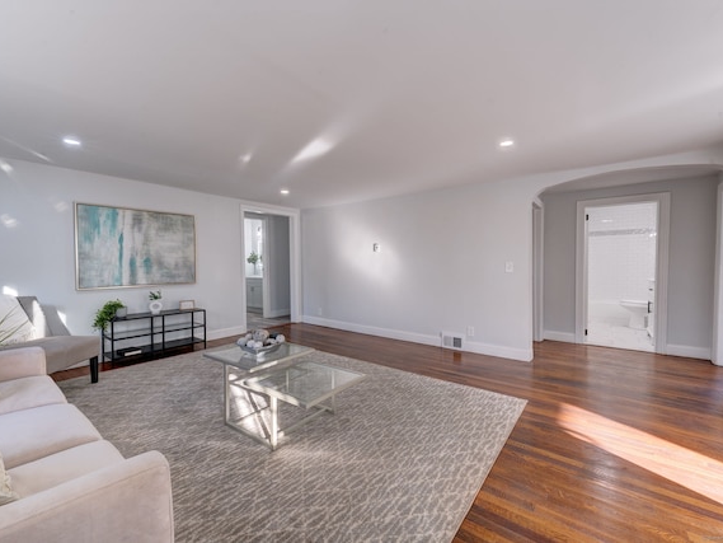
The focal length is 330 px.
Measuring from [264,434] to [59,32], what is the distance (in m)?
2.48

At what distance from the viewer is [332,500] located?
1692 millimetres

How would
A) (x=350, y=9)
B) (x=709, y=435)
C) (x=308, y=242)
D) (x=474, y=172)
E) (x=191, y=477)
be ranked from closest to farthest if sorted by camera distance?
(x=350, y=9), (x=191, y=477), (x=709, y=435), (x=474, y=172), (x=308, y=242)

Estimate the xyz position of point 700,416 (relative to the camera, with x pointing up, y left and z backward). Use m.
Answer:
(-1.14, -2.67, -2.58)

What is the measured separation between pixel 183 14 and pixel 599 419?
3615 mm

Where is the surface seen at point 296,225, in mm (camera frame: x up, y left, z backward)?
(880, 1244, -6311)

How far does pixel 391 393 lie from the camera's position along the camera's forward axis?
3013 millimetres

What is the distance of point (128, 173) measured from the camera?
12.7 ft

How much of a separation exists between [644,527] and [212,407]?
2822 mm

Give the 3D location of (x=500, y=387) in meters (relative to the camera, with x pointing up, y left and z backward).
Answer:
(-1.12, -1.34, -3.17)

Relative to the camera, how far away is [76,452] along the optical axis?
4.40 feet

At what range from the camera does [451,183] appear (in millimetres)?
4298

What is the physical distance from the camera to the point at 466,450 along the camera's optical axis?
2124 millimetres

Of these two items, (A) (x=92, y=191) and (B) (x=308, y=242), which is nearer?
(A) (x=92, y=191)

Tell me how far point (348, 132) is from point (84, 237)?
3429 mm

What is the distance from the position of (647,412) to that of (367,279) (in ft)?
12.2

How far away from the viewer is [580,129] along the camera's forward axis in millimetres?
2532

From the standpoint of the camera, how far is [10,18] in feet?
4.63

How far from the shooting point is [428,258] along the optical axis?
15.6 ft

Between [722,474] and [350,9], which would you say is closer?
[350,9]

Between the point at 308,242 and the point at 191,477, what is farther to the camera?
the point at 308,242

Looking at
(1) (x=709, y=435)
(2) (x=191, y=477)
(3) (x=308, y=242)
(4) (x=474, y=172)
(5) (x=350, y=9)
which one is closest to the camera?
(5) (x=350, y=9)

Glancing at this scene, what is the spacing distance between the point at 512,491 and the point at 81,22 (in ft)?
10.0
